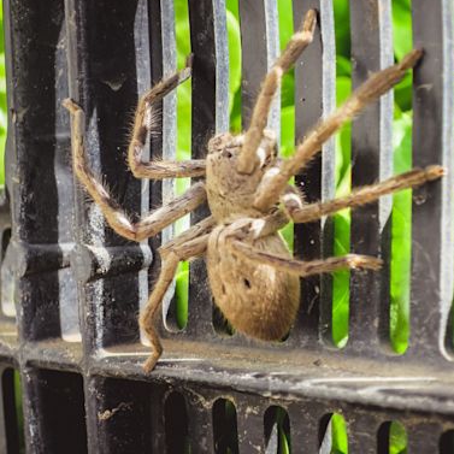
What depth would a depth sensor at the camera report for the brown spider at (241, 201)?
[A] 156 mm [B] 332 mm
[B]

What distance is pixel (314, 329) from the camera at?
[A] 168 mm [B] 1117 mm [C] 593 mm [D] 315 mm
[D]

From this vantage point, how far off is pixel (436, 36)?
[A] 2269 mm [B] 292 mm [C] 578 mm [D] 1145 mm
[B]

